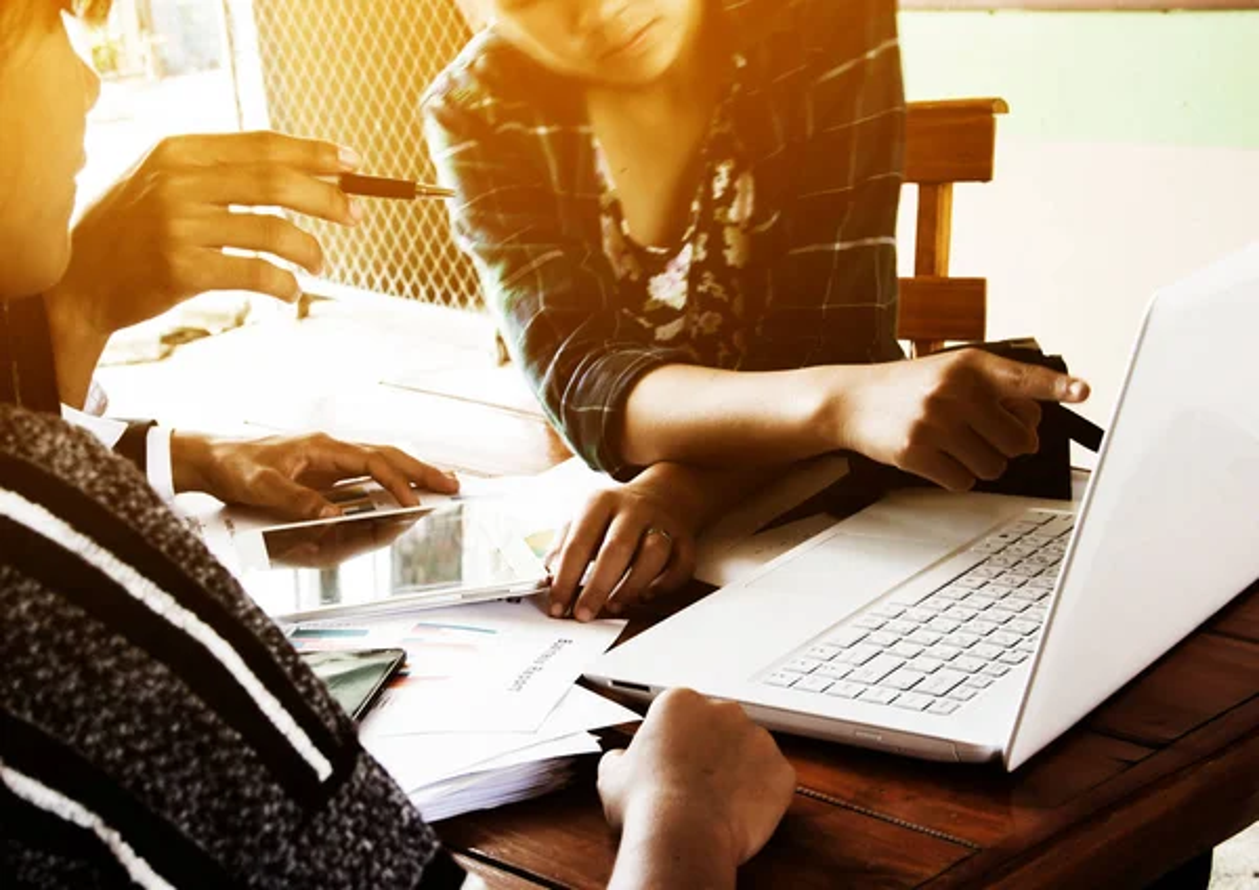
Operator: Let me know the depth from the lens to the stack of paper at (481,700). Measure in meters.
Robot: 1.21
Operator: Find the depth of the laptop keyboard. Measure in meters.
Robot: 1.24
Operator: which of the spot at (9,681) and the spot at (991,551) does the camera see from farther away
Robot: spot at (991,551)
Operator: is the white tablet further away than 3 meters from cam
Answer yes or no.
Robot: no
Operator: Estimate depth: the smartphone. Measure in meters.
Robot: 1.23
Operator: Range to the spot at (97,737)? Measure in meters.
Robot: 0.84
